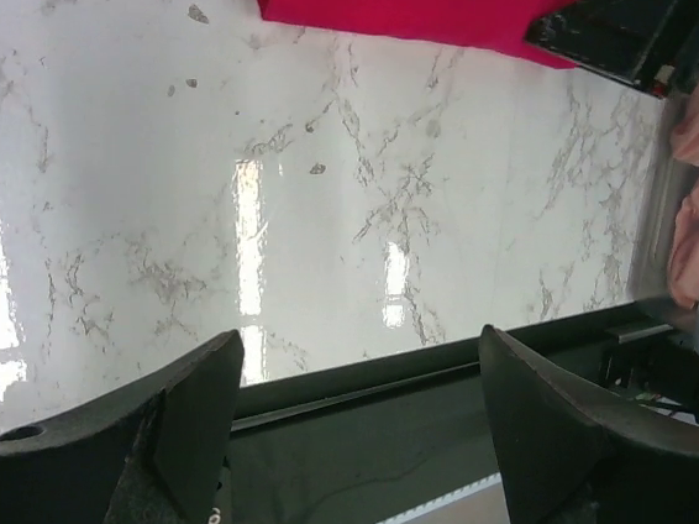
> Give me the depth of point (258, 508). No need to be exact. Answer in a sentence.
That's 13 inches.
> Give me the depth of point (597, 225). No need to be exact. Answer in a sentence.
That's 18 inches.
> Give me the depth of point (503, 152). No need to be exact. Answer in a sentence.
That's 15 inches.
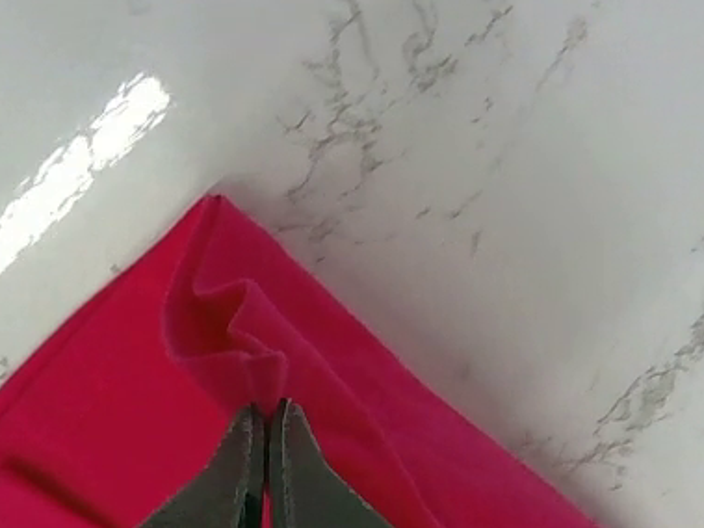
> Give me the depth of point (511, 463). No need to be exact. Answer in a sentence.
That's 11 inches.
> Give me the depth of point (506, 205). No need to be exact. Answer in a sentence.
That's 10 inches.
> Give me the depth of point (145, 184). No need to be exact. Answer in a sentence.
That's 9 inches.
